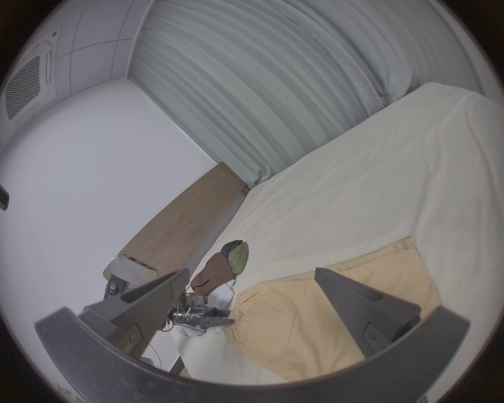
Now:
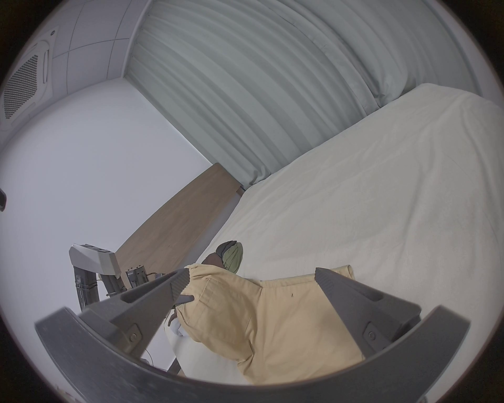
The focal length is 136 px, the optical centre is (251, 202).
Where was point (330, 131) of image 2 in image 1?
[335, 130]
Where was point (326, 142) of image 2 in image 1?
[331, 142]
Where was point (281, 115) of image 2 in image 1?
[285, 115]
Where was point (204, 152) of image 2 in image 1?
[208, 151]
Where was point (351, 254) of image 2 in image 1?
[359, 254]
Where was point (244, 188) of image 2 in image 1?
[249, 187]
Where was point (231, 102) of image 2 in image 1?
[235, 101]
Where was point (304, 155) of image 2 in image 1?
[310, 155]
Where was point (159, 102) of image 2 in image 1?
[164, 102]
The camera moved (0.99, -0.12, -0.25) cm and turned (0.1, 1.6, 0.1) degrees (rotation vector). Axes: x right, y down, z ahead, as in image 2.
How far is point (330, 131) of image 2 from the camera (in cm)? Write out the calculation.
Same point in image 1: (335, 130)
Lens distortion: too large to triangulate
Estimated depth ≈ 88.4 cm
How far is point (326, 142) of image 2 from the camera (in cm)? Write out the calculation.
Same point in image 1: (331, 142)
Lens distortion: too large to triangulate
Estimated depth ≈ 90.0 cm
